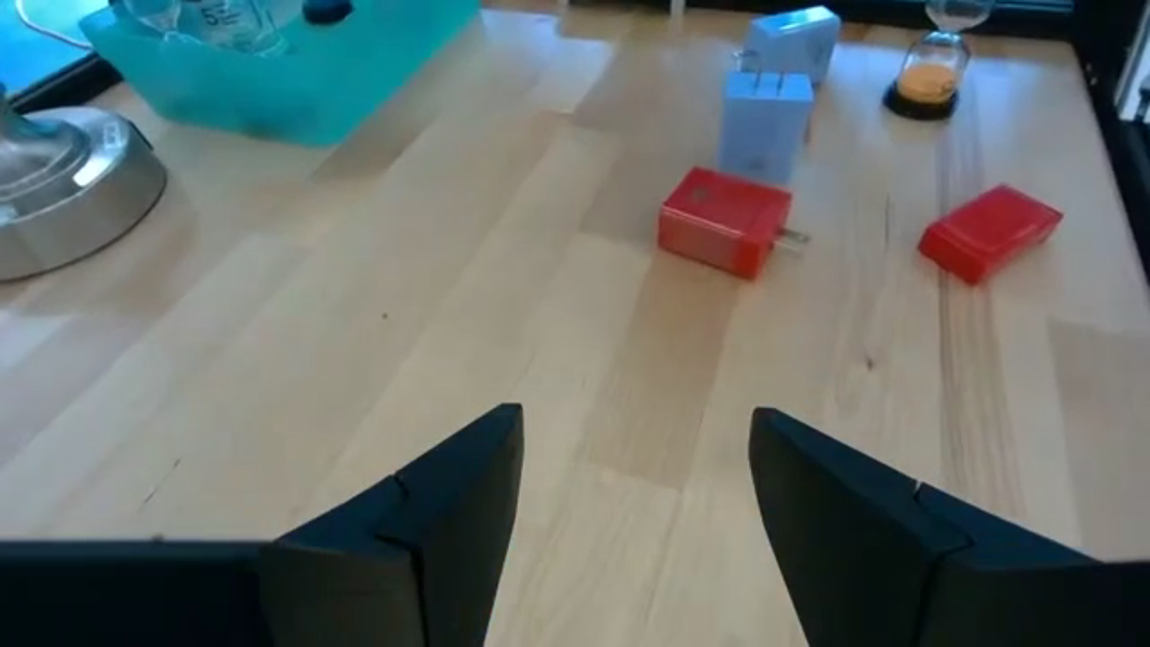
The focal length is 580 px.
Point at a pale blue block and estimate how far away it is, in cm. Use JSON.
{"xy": [768, 106], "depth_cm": 30.9}
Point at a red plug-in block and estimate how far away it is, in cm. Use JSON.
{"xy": [725, 212], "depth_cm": 29.1}
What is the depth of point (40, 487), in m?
0.245
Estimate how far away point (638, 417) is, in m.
0.251
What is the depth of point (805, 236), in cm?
31.7
